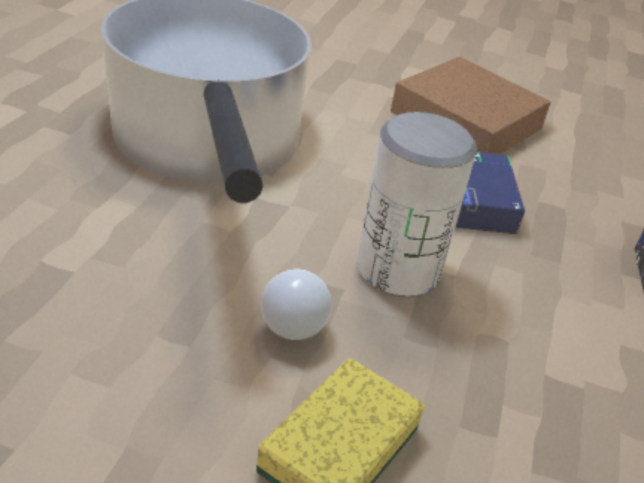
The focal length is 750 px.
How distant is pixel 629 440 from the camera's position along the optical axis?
1.526 feet

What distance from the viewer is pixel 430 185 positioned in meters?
0.482

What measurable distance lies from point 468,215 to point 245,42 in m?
0.279

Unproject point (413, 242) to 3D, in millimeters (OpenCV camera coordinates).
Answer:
(64, 1, 512)

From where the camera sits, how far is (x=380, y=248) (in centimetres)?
52.6

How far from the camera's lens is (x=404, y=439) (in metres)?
0.436

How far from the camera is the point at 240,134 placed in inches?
18.96

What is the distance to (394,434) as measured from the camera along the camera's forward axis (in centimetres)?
42.0

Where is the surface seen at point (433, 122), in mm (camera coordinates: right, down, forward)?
(77, -81, 508)

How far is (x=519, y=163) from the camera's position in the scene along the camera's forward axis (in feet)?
2.361

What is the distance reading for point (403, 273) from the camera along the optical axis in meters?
0.530

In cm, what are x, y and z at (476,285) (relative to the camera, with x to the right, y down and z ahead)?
(12.0, 3.4, 56.9)

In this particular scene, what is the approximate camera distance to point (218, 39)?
2.383 feet
